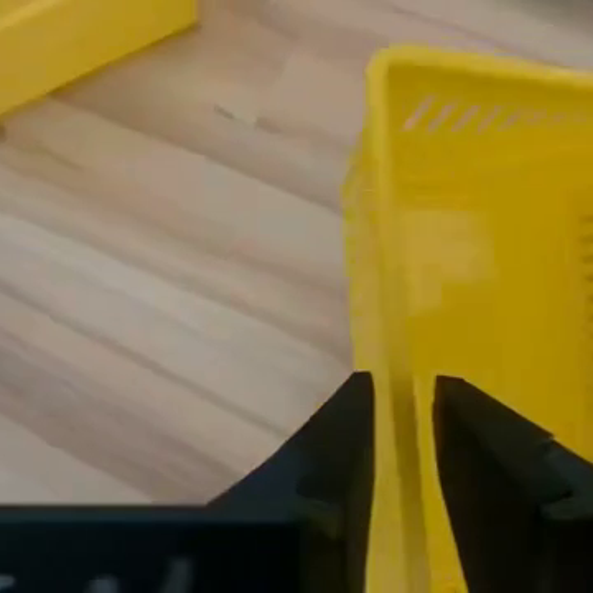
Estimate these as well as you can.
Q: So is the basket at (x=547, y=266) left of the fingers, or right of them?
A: right
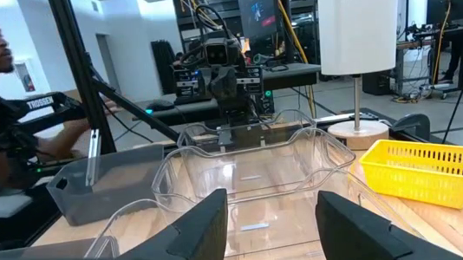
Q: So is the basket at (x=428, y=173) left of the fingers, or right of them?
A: right
